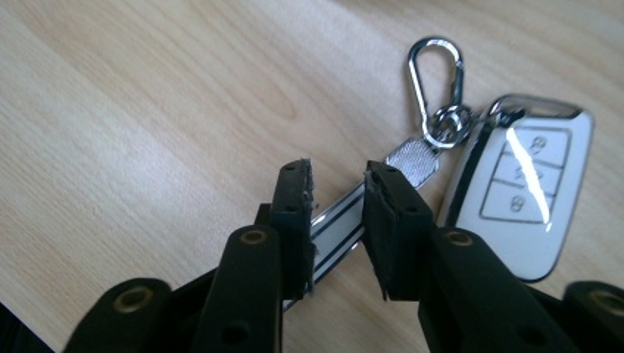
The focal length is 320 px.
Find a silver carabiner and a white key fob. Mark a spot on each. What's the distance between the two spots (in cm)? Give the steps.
Silver carabiner: at (448, 125), depth ≈ 12.3 cm
White key fob: at (512, 194), depth ≈ 10.9 cm
Difference in the image plane ≈ 3.1 cm
Depth difference = 12.3 - 10.9 = 1.4 cm
Total distance = √(difference in the image plane² + depth difference²) = √(3.1² + 1.4²) = 3.4 cm
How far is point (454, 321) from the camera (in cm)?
5.8
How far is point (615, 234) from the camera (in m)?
0.124
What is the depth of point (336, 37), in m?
0.131
